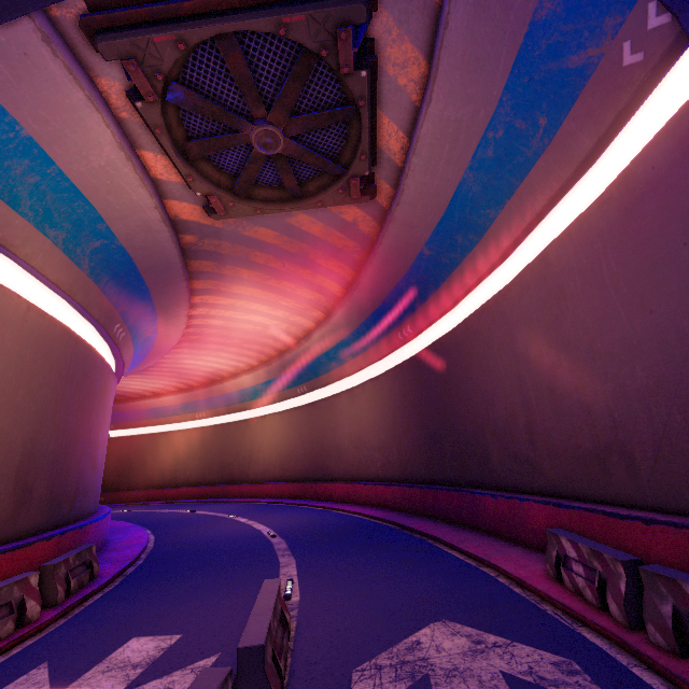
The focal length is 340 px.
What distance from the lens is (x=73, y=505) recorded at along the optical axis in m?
12.3

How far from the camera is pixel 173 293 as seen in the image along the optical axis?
16.1 metres

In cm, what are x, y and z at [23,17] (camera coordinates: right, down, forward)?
(-598, -608, 641)

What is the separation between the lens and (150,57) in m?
7.09

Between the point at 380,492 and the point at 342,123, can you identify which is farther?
the point at 380,492

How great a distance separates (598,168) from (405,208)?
222 inches

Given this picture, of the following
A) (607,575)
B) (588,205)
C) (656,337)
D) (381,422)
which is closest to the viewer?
(607,575)

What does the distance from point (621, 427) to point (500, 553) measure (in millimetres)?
4577

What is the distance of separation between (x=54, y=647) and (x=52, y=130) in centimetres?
1073

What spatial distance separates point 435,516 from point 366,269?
36.9 ft

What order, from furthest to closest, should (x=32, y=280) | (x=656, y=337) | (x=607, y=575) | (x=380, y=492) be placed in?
(x=380, y=492) → (x=32, y=280) → (x=656, y=337) → (x=607, y=575)

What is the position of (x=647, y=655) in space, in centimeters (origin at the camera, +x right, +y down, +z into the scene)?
(387, 396, 439)

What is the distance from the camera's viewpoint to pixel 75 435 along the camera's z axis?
484 inches

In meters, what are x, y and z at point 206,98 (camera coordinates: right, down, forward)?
(-3.29, -5.85, 8.20)

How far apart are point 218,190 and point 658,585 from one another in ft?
42.8

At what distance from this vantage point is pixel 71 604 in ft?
25.9

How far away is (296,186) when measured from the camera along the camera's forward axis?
11156mm

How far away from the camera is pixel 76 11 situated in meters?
6.95

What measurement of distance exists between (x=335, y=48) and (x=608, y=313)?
8.04 meters

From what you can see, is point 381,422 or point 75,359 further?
point 381,422

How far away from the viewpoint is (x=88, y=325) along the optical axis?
13.6 m

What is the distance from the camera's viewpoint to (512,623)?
5.73 m

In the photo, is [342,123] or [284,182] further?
[284,182]
